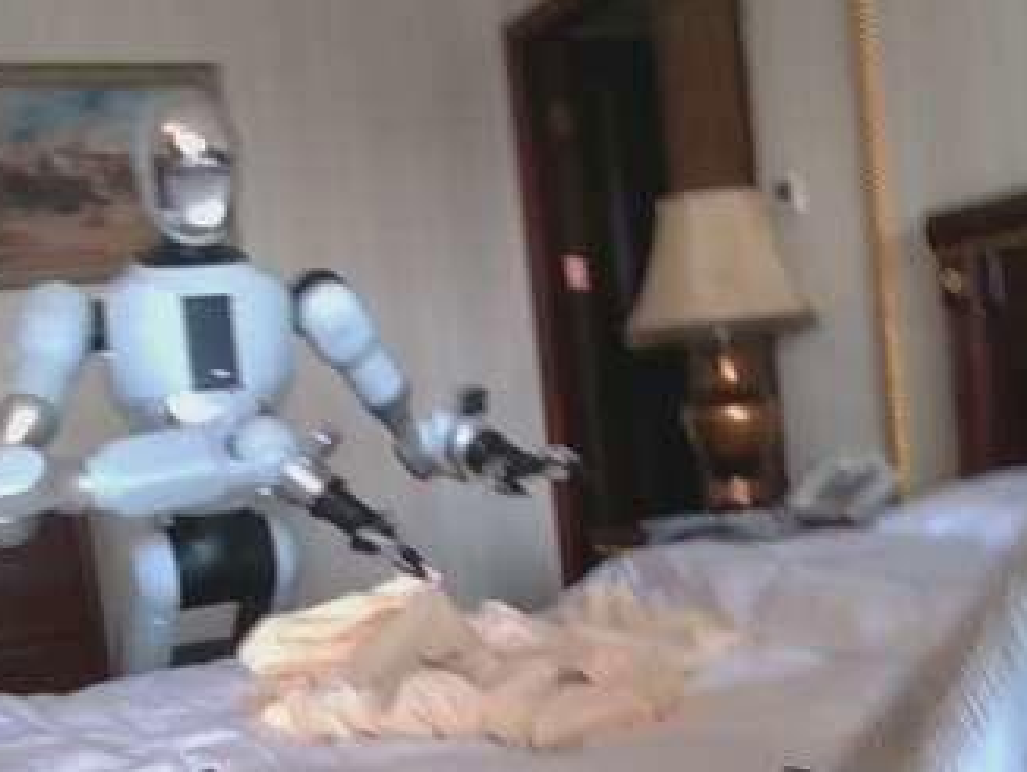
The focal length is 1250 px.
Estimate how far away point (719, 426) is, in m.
2.817
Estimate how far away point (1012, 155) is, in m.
2.351
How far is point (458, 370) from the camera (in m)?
4.064
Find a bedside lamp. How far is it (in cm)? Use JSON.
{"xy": [722, 291], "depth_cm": 271.2}
